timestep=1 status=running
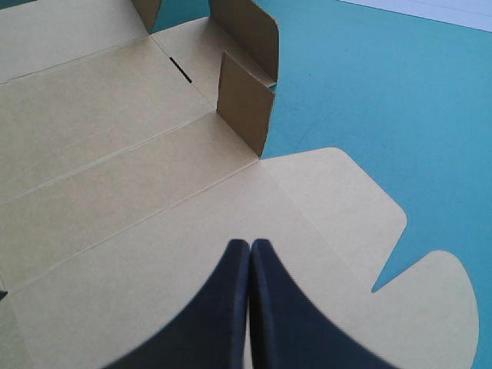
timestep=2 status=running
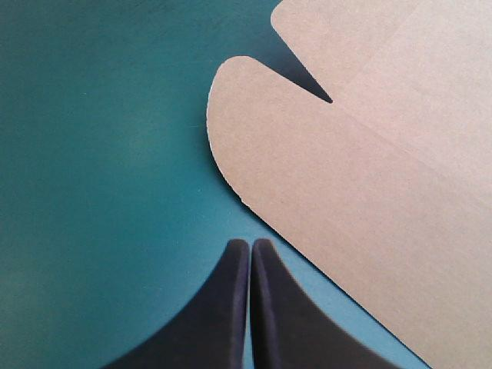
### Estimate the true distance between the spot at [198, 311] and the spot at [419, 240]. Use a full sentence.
Going straight from the spot at [198, 311] to the spot at [419, 240] covers 8.4 inches.

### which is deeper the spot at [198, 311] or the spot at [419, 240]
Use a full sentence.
Measured from the camera, the farther of the spot at [198, 311] and the spot at [419, 240] is the spot at [419, 240].

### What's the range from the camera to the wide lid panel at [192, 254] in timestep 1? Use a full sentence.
The z-distance from the camera to the wide lid panel at [192, 254] in timestep 1 is 14.4 inches.

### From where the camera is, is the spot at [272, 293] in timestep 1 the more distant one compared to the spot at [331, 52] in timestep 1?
no

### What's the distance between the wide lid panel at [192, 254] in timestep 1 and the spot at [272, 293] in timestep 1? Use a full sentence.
The wide lid panel at [192, 254] in timestep 1 and the spot at [272, 293] in timestep 1 are 11.5 inches apart.

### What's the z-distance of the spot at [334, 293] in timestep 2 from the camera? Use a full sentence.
The picture puts the spot at [334, 293] in timestep 2 at a depth of 9.3 inches.

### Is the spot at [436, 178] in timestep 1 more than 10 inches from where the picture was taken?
yes

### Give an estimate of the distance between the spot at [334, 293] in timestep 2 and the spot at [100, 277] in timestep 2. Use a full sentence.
The spot at [334, 293] in timestep 2 and the spot at [100, 277] in timestep 2 are 5.8 inches apart.

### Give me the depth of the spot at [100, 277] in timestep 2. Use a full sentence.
The depth of the spot at [100, 277] in timestep 2 is 9.5 inches.

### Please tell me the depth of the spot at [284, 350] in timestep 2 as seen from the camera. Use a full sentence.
The camera depth at the spot at [284, 350] in timestep 2 is 2.5 inches.

